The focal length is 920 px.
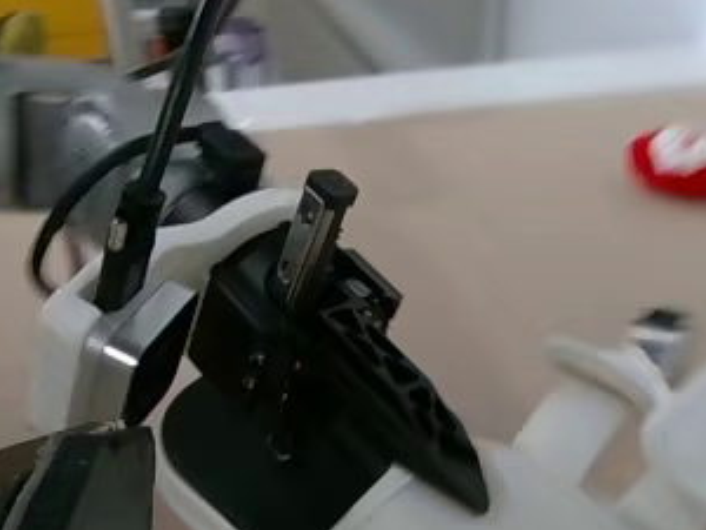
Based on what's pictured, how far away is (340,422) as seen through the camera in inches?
10.51

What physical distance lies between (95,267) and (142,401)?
0.121 feet

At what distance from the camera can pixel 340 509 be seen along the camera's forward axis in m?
0.268

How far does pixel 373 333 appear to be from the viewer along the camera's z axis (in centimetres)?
26.3

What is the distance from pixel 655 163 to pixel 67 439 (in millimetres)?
545

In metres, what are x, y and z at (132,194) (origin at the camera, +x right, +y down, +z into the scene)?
(-0.054, -0.017, 0.229)

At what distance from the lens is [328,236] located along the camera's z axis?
25.4cm

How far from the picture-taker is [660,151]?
1.895 ft

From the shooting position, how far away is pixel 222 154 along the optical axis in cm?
29.4

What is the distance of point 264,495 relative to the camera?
11.18 inches

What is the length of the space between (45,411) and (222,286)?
60 millimetres

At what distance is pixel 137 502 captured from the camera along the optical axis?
0.090 metres

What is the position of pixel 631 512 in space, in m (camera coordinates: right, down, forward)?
(0.085, 0.075, 0.273)

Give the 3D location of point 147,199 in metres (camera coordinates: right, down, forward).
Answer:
(-0.051, -0.016, 0.230)

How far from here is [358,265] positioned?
0.924ft
